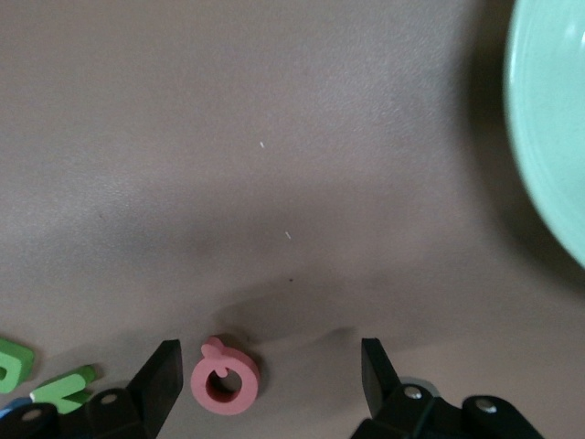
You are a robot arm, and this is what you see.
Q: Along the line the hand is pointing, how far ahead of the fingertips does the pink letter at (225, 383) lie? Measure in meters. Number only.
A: 0.011
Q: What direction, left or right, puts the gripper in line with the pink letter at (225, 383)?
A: left
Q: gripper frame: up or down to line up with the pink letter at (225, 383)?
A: down
